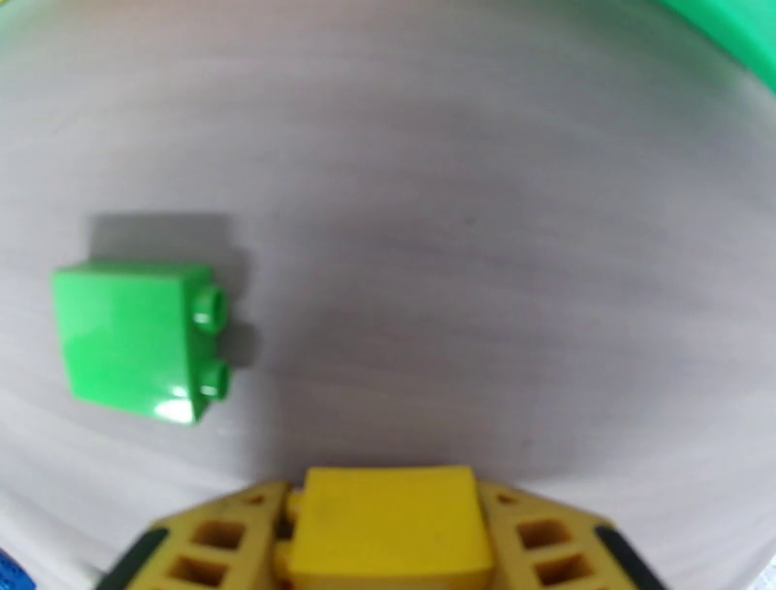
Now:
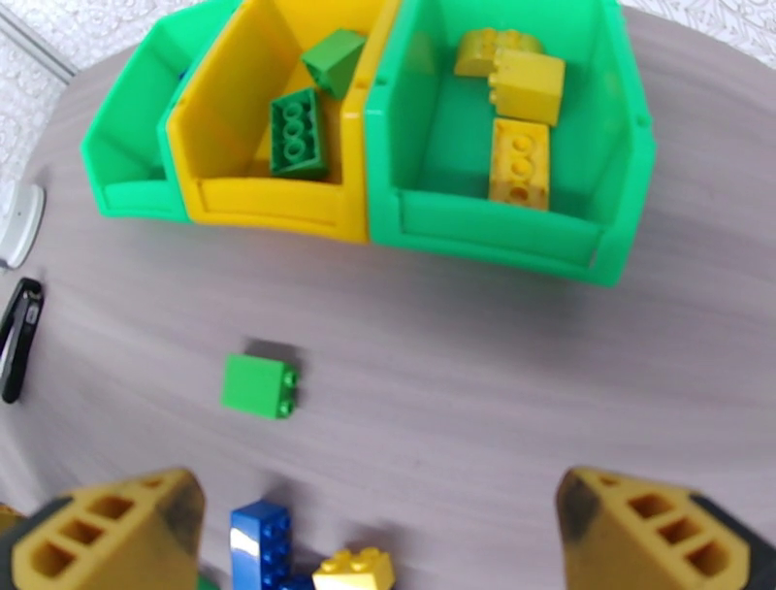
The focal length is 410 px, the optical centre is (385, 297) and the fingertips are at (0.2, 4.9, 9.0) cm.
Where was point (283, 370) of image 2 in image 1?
[188, 296]
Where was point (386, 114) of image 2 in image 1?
out of view
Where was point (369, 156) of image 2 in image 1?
out of view
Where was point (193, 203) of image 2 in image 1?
out of view
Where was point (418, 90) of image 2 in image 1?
out of view
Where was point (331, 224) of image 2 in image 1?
out of view
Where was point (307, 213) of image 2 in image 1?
out of view
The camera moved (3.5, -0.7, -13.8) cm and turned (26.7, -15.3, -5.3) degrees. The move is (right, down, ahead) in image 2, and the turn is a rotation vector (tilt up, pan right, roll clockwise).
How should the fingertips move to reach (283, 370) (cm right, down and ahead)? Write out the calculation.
Match in image 1: (188, 296)
Lens distortion: small
Corrected for the turn = (188, 296) rotated by (-26.7, 15.3, 5.3) degrees = (291, 479)
Disparity in y = 479 - 370 = 109 px
Pixels from centre = 479 - 297 = 182 px
Depth = (focal length × move down - pixels from centre × move ahead) / disparity = (410 × (-0.7) - 182 × (-13.8)) / 109 = (-287 - (-2511.6)) / 109 = 2224.6 / 109 = 20.4 cm
Right of the camera ≈ -5.2 cm
Down from the camera ≈ 3.8 cm
From the fingertips = (right, down, depth) - fingertips = (-5.2, 3.8, 20.4) - (0.2, 4.9, 9.0) = (-5.4, -1.1, 11.4) cm
Would closing now pinch that exact spot? no
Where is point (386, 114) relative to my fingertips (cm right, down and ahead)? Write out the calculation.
Match in image 1: out of view, so can't triangulate
Estimated depth ≈ 15.4 cm
Right of the camera ≈ 0.1 cm
Down from the camera ≈ -7.4 cm
From the fingertips = (right, down, depth) - fingertips = (0.1, -7.4, 15.4) - (0.2, 4.9, 9.0) = (-0.1, -12.3, 6.4) cm
Would closing now pinch that exact spot? no
